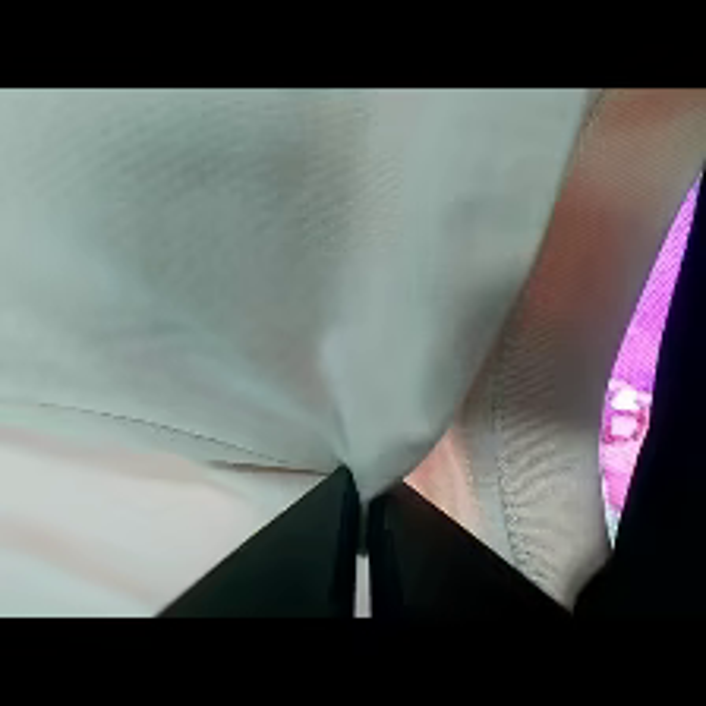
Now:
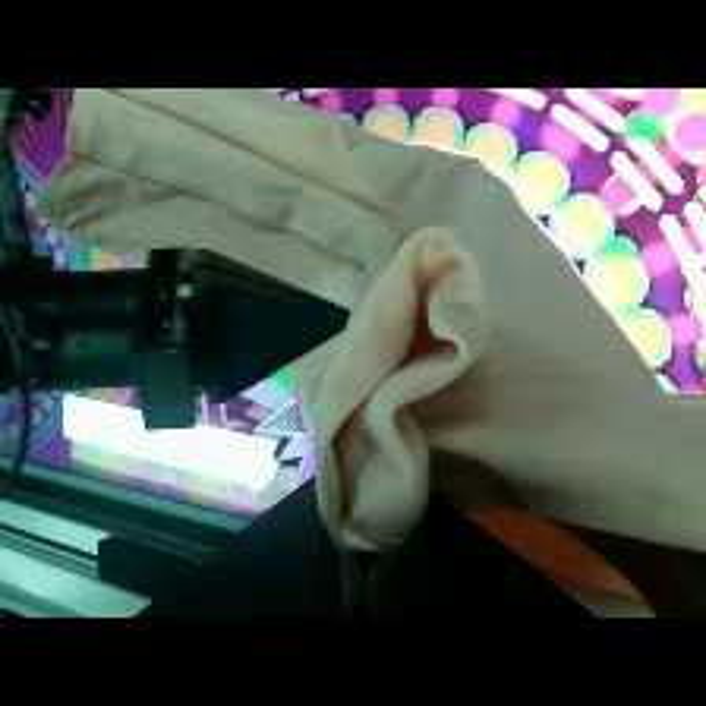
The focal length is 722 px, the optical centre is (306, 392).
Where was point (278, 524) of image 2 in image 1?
on the gripper
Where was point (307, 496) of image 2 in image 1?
on the gripper
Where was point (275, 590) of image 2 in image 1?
on the gripper
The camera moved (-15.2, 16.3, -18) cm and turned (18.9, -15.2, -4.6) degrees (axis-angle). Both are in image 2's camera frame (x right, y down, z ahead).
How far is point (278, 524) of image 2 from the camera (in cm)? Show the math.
Match in image 1: it moves with the camera, so can't triangulate
Estimated depth ≈ 12.9 cm
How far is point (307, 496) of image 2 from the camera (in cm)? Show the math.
Match in image 1: it moves with the camera, so can't triangulate
Estimated depth ≈ 14.0 cm
